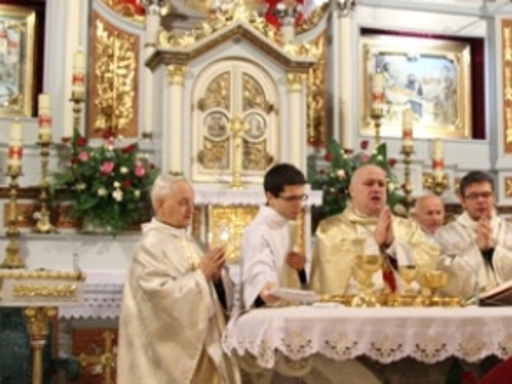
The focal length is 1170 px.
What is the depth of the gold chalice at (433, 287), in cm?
558.6
